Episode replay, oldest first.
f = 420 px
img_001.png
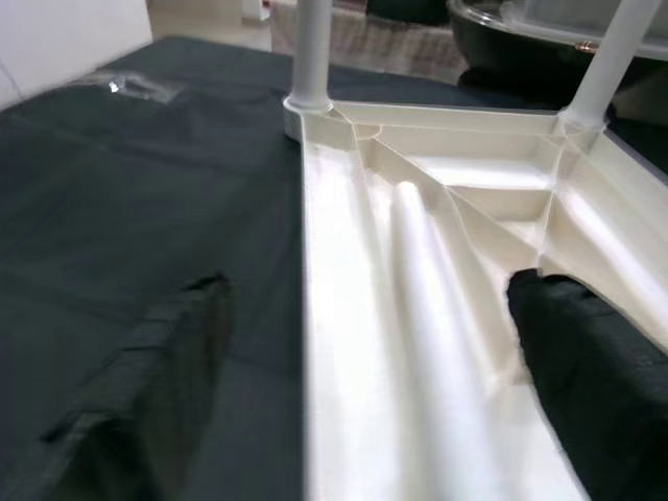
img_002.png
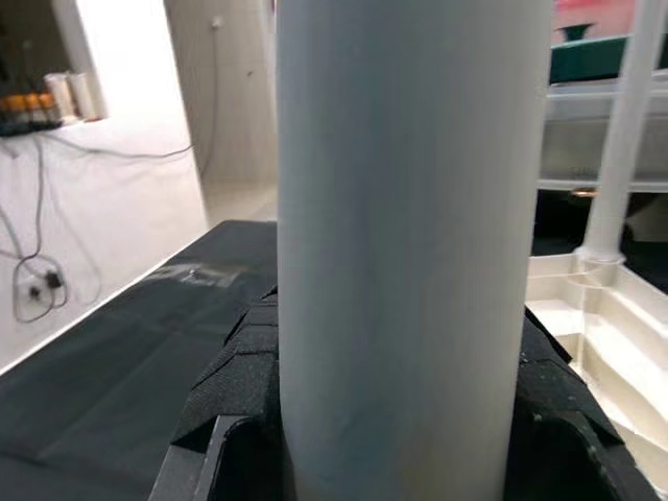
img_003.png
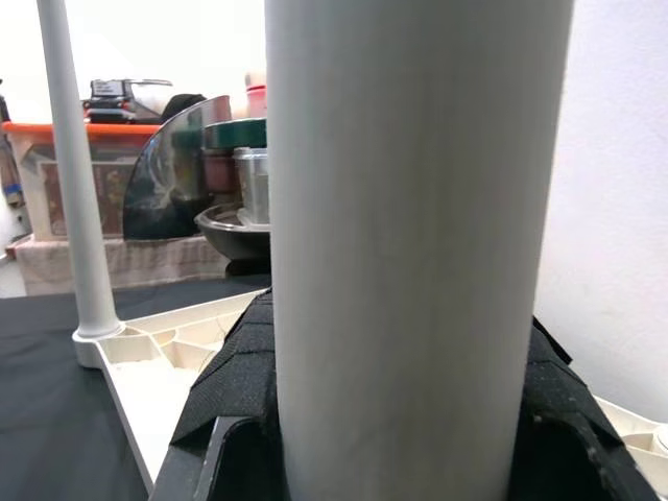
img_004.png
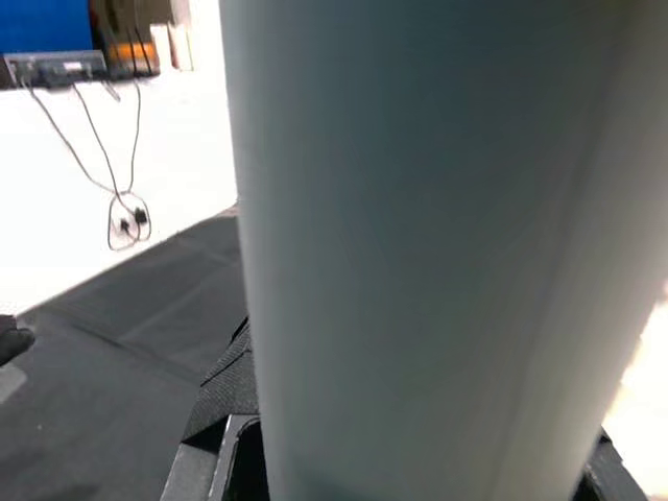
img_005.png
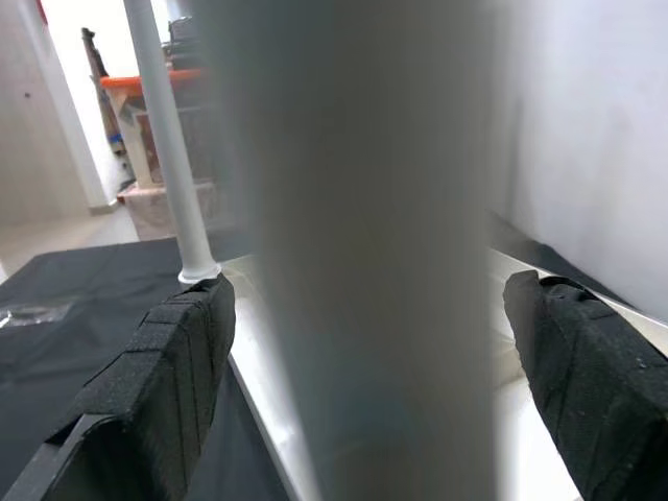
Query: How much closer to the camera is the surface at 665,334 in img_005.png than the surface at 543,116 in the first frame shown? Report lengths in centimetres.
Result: 15.1 centimetres
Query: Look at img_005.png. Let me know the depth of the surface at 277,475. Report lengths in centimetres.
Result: Approx. 32.2 centimetres
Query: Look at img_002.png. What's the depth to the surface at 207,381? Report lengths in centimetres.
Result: Approx. 6.5 centimetres
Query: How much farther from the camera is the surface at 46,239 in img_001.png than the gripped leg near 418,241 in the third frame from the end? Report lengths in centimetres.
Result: 27.3 centimetres
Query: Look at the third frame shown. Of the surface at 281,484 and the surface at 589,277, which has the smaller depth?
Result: The surface at 281,484
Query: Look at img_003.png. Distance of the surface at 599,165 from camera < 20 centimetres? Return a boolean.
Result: False
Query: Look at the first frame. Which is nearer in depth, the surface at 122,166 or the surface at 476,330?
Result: The surface at 476,330
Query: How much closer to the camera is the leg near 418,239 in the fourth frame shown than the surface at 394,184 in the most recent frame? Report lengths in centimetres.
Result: 4.3 centimetres
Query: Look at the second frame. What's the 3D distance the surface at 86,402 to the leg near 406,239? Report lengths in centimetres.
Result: Approx. 51.8 centimetres
